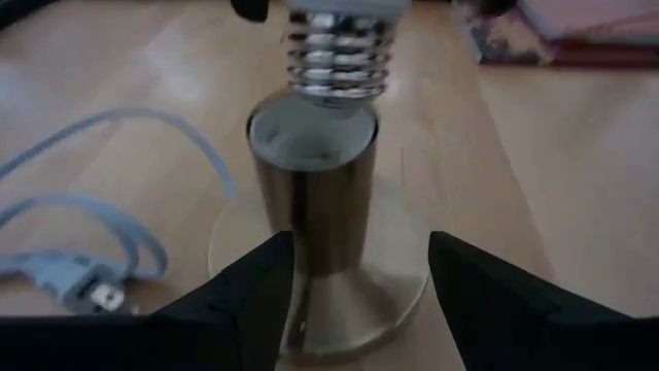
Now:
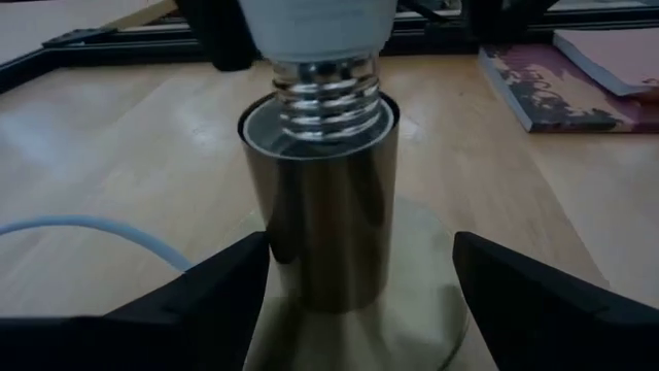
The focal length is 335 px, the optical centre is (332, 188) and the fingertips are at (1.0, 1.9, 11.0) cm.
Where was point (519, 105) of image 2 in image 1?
[475, 44]
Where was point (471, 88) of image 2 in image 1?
[441, 30]
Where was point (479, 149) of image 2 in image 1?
[441, 75]
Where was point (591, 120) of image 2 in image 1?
[523, 56]
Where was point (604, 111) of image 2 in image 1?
[534, 51]
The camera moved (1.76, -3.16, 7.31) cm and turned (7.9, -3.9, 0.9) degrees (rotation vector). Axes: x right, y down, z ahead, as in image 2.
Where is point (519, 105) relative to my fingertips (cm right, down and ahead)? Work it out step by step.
Same point in image 1: (475, 44)
Lens distortion: small
Without the rotation = (475, 44) rotated by (-7.9, 3.9, -0.9) degrees = (493, 90)
Parallax in x = 493 - 519 = -26 px
Pixels from centre = 493 - 332 = 161 px
Depth = (focal length * move right - pixels from centre * move ahead) / parallax = (335 * 1.76 - 161 * 7.31) / (-26) = (589.6 - 1176.91) / (-26) = -587.31 / (-26) = 22.6 cm
Right of the camera = (x - centre x) * depth / focal length = (519 - 332) * 22.6 / 335 = 12.6 cm
Down from the camera = (y - centre y) * depth / focal length = (105 - 188) * 22.6 / 335 = -5.6 cm
Offset = (right, down, depth) - fingertips = (12.6, -5.6, 22.6) - (1.0, 1.9, 11.0) = (11.6, -7.5, 11.6) cm
If I closed now, would that point be between the fingertips? no
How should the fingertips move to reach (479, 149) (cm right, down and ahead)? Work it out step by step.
Same point in image 1: (441, 75)
Lens distortion: small
Without the rotation = (441, 75) rotated by (-7.9, 3.9, -0.9) degrees = (461, 121)
Parallax in y = 121 - 149 = -28 px
Pixels from centre = 121 - 188 = -67 px
Depth = (focal length * move down - pixels from centre * move ahead) / parallax = (335 * (-3.16) - (-67) * 7.31) / (-28) = (-1058.6 - (-489.77)) / (-28) = -568.83 / (-28) = 20.3 cm
Right of the camera = (x - centre x) * depth / focal length = (479 - 332) * 20.3 / 335 = 8.9 cm
Down from the camera = (y - centre y) * depth / focal length = (149 - 188) * 20.3 / 335 = -2.4 cm
Offset = (right, down, depth) - fingertips = (8.9, -2.4, 20.3) - (1.0, 1.9, 11.0) = (7.9, -4.3, 9.3) cm
If I closed now, would that point be between the fingertips? no
